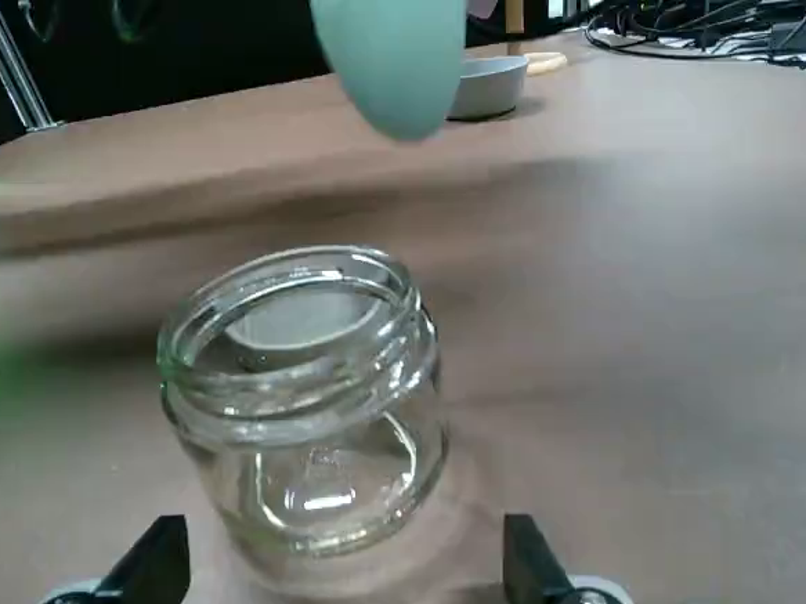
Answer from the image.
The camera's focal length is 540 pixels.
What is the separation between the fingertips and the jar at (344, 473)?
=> Looks like 1.5 centimetres.
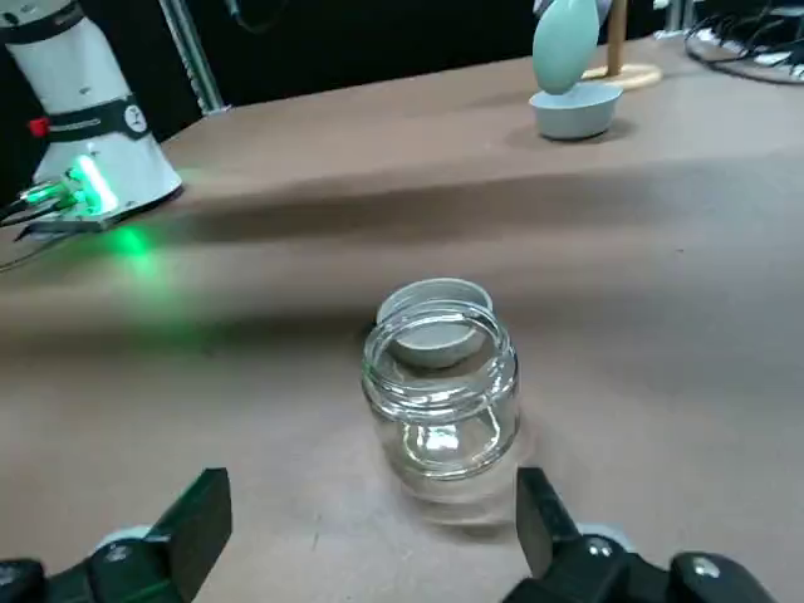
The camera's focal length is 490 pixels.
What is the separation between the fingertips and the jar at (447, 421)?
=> Looks like 8.6 centimetres.
